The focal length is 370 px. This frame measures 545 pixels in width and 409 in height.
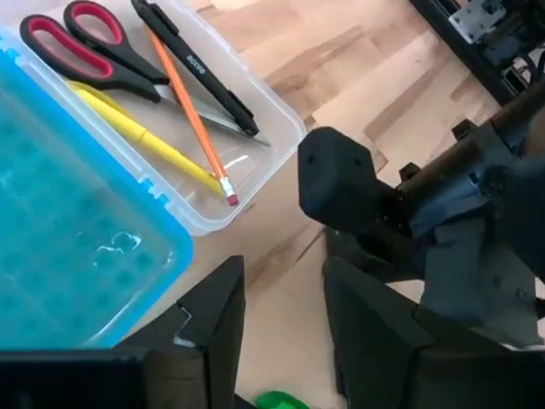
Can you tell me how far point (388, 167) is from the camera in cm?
41.4

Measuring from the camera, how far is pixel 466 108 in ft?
1.779

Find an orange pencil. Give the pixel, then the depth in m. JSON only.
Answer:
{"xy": [186, 103], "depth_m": 0.294}

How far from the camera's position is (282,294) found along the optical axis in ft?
0.983

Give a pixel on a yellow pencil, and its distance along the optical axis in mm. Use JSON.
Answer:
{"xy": [136, 131], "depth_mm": 263}

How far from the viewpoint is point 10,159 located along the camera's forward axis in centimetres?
23.3

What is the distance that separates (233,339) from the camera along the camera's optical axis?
80 millimetres

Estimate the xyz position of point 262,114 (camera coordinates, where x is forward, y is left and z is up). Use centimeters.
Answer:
(33.2, 0.9, 8.1)

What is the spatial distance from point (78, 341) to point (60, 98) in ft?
0.493

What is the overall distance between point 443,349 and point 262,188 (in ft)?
0.914

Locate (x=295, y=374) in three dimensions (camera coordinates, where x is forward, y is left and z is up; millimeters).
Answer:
(279, -17, -130)

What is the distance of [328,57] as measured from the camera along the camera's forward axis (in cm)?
44.5

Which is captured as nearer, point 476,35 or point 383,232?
point 383,232

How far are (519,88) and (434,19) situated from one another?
17.7 cm

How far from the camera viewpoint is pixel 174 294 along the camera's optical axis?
261mm

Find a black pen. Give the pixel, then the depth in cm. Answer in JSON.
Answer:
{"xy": [192, 56], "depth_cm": 30.6}

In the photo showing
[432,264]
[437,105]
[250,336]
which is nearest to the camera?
[432,264]

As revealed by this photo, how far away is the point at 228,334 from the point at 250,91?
28.3cm

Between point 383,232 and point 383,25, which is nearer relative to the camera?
point 383,232

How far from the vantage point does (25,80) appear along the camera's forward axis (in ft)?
0.731
